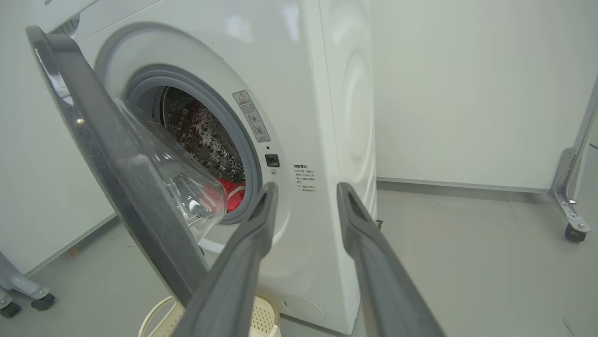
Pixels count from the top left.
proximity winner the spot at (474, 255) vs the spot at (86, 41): the spot at (86, 41)
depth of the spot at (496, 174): 77.8 centimetres
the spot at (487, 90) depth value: 65.7 centimetres
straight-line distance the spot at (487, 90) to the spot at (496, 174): 29.7 centimetres
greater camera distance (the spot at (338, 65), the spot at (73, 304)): the spot at (73, 304)
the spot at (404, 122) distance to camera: 79.7 centimetres
